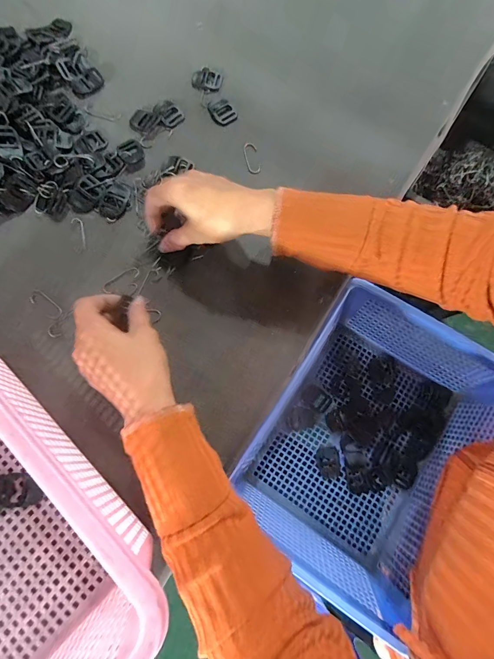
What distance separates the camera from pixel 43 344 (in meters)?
0.337

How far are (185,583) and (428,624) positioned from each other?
0.511 ft

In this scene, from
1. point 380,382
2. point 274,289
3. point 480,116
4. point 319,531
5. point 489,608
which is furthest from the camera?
point 480,116

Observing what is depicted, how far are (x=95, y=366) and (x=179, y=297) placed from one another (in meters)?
0.124

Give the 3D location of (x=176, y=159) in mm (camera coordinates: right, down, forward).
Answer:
(-85, -204, 390)

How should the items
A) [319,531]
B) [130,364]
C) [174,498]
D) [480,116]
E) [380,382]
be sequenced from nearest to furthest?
[174,498] < [130,364] < [319,531] < [380,382] < [480,116]

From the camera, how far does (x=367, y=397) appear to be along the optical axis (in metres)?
0.452

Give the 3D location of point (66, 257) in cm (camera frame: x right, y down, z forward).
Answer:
(-20.4, -8.1, 36.7)

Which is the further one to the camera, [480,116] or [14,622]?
[480,116]

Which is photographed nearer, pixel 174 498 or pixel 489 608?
pixel 489 608

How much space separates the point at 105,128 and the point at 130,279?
208 millimetres

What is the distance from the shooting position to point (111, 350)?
0.261 m

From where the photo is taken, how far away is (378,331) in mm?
439

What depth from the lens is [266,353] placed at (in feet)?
1.153

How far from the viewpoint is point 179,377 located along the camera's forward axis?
1.088 ft

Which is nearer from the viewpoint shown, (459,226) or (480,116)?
(459,226)

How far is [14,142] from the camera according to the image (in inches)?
15.10

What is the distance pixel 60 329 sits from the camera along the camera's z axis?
345 millimetres

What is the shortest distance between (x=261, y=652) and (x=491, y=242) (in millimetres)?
338

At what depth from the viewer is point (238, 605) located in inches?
8.51

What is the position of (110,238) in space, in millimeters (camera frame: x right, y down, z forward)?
(-156, -105, 373)

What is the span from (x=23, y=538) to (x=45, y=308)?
222mm

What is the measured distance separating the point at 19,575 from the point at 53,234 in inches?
13.35
